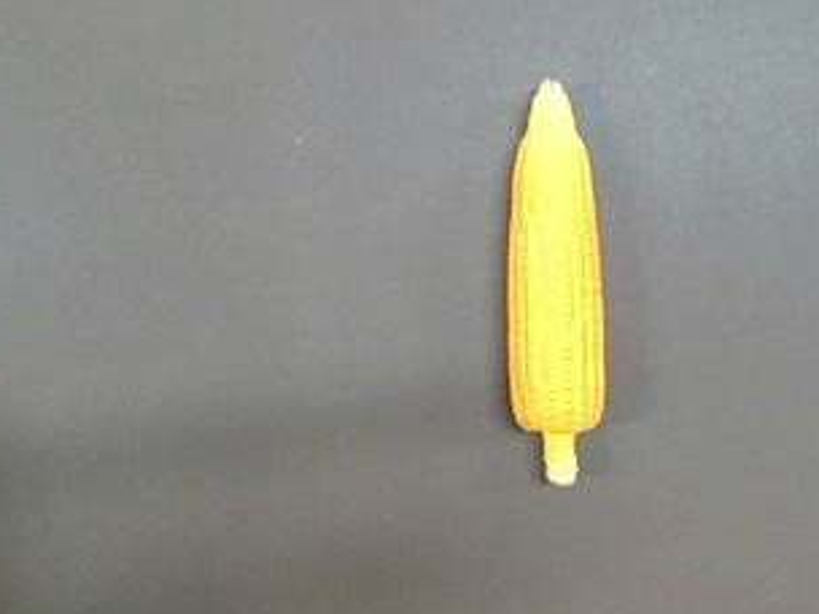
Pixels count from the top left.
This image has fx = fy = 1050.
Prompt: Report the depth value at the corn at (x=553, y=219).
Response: The corn at (x=553, y=219) sits 52.3cm from the camera.

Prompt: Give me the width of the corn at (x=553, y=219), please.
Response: The span of the corn at (x=553, y=219) from edge to edge is 4.8cm.

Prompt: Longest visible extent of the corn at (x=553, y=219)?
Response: At full length, the corn at (x=553, y=219) measures close to 20.8cm.

